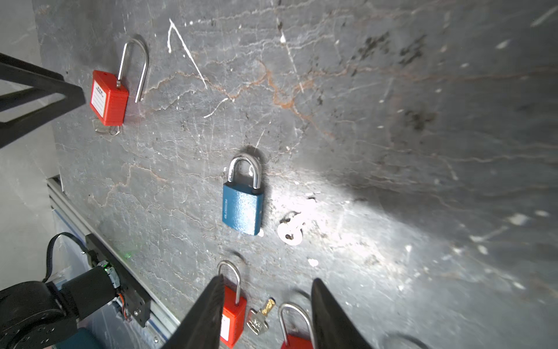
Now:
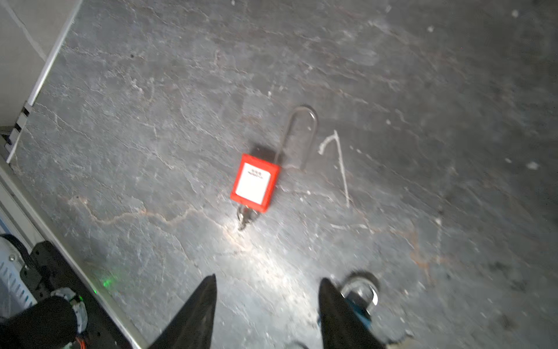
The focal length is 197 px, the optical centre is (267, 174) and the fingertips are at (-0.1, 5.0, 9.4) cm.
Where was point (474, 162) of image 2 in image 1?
out of view
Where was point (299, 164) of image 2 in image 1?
[163, 75]
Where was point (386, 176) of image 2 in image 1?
[220, 29]
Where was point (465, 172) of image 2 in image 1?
out of view
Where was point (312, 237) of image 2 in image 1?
[197, 139]
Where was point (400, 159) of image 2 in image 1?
out of view
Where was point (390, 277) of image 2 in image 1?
[268, 140]
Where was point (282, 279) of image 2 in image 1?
[195, 193]
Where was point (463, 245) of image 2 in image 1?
[319, 48]
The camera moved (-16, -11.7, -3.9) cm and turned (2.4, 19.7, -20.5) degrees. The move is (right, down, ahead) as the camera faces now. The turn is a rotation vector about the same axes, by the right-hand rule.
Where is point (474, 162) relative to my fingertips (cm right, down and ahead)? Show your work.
Same point in image 1: out of view, so can't triangulate
Depth ≈ 16.7 cm
Right of the camera = (x - centre x) · depth / focal length = (474 - 267) · 16.7 / 197 = 17.5 cm
Down from the camera = (y - centre y) · depth / focal length = (162 - 174) · 16.7 / 197 = -1.0 cm
From the fingertips = (right, down, depth) - fingertips = (17.5, -1.0, 16.7) - (-0.1, 5.0, 9.4) = (17.6, -6.0, 7.3) cm
Between the fingers? no
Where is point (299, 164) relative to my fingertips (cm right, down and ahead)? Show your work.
Same point in image 1: (163, 75)
Lens distortion: small
With the camera's turn undone = (163, 75) rotated by (-2.4, -19.7, 20.5) degrees = (115, 12)
Shift in x = 115 - 299 = -184 px
Pixels from centre = 115 - 267 = -152 px
Depth = (focal length · move right - pixels from centre · move ahead) / shift = (197 · (-16) - (-152) · (-3.9)) / (-184) = (-3152 - 592.8) / (-184) = -3744.8 / (-184) = 20.4 cm
Right of the camera = (x - centre x) · depth / focal length = (299 - 267) · 20.4 / 197 = 3.3 cm
Down from the camera = (y - centre y) · depth / focal length = (164 - 174) · 20.4 / 197 = -1.0 cm
From the fingertips = (right, down, depth) - fingertips = (3.3, -1.0, 20.4) - (-0.1, 5.0, 9.4) = (3.4, -6.0, 11.0) cm
Between the fingers? no
